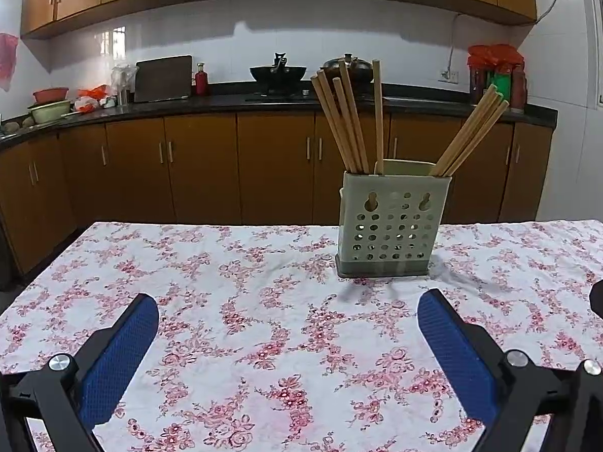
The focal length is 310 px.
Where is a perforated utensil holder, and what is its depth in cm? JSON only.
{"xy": [392, 212], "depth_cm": 36.3}
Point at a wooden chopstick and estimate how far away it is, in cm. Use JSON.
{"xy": [344, 70], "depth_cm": 27.5}
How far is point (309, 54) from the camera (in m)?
1.860
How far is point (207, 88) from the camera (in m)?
1.906
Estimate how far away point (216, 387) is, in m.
0.240
